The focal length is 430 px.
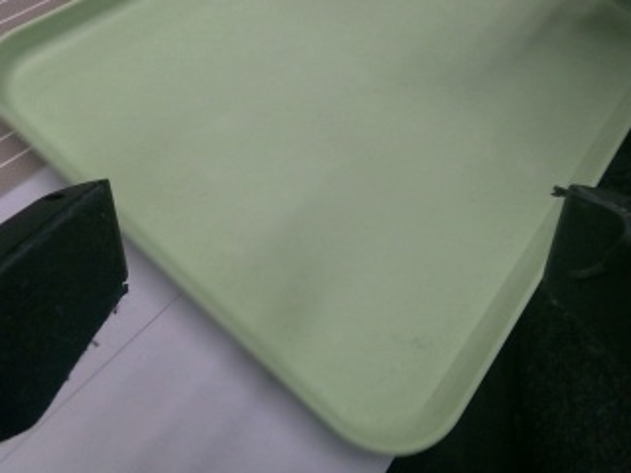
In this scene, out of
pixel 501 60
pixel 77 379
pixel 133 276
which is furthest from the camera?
pixel 501 60

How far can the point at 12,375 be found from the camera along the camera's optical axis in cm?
5.9

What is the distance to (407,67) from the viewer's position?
0.841ft

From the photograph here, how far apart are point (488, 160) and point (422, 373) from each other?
125 mm

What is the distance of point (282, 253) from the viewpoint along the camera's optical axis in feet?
0.63

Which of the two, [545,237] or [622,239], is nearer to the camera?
[622,239]

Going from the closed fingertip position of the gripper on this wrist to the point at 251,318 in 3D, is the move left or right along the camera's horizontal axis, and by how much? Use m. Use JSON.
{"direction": "left", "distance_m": 0.029}

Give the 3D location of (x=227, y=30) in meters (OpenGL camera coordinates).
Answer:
(-0.050, 0.118, -0.243)

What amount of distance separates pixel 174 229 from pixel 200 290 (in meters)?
0.03

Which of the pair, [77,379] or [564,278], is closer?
[564,278]

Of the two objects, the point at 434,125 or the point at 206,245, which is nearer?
the point at 206,245

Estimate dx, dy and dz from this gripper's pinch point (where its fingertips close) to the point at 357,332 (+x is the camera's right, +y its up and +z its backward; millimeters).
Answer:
(16, -45, -74)

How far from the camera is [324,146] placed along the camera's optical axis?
221mm

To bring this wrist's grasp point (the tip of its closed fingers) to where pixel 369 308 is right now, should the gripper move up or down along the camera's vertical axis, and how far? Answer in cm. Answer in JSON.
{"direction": "down", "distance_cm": 3.6}

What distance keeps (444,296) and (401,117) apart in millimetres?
103

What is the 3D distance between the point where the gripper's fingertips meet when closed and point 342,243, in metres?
0.09

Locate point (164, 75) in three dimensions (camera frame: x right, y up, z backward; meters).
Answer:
(-0.079, 0.084, -0.221)

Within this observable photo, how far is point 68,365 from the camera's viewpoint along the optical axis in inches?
2.78

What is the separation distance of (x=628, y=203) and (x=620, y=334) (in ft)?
0.07

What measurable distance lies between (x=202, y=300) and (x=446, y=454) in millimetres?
159

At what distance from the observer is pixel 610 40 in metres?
0.30

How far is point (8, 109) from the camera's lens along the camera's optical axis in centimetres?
19.2

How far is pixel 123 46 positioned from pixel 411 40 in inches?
6.64

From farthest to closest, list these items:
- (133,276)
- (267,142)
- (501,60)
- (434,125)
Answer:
1. (501,60)
2. (434,125)
3. (267,142)
4. (133,276)

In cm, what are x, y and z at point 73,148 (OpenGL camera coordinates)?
(-11.2, 4.1, -19.5)

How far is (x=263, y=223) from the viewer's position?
0.20m

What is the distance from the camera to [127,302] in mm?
172
